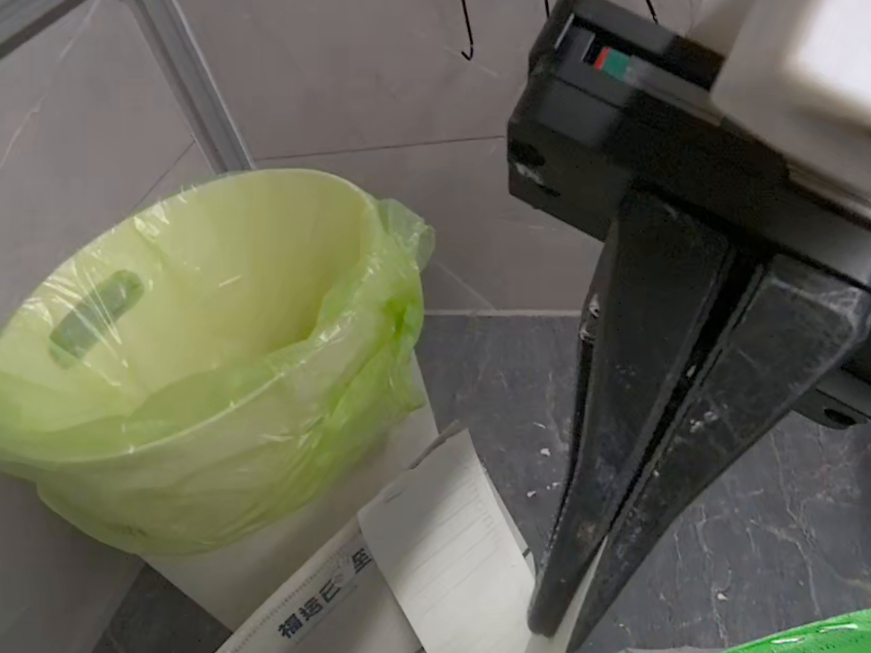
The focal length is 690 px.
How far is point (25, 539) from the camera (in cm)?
61.5
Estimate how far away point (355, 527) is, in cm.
32.4
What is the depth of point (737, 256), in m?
0.121
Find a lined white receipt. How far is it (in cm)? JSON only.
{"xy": [437, 528], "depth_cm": 34.6}
